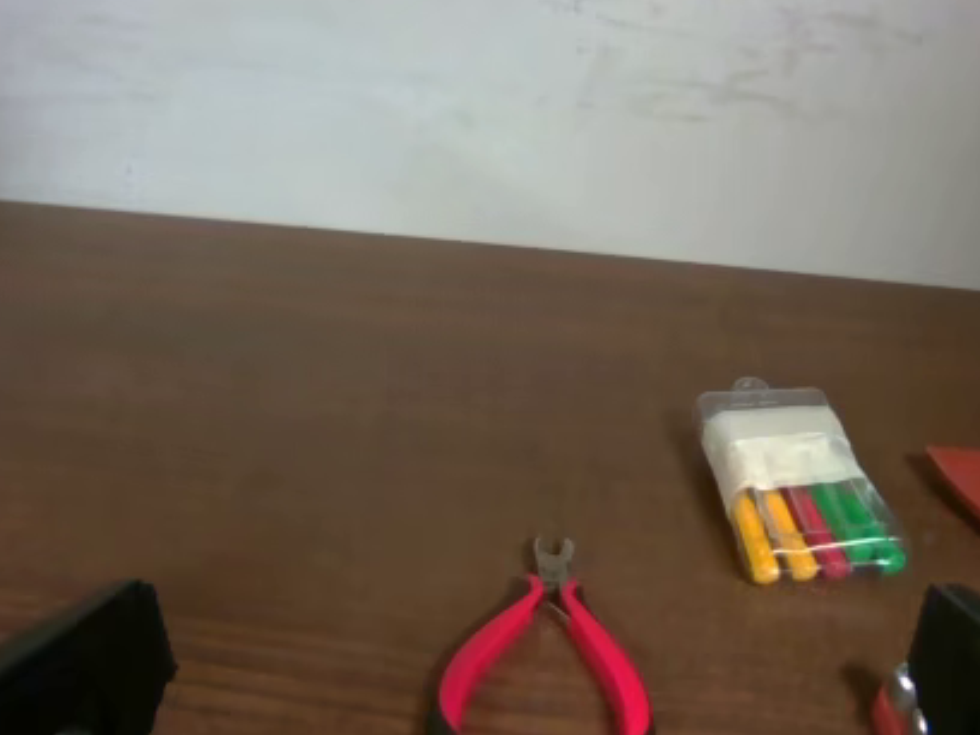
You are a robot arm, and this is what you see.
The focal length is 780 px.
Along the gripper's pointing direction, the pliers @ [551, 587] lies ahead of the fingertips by 0.169 meters.
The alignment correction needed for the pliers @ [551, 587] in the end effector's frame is 0.007 meters right and 0.150 meters down.
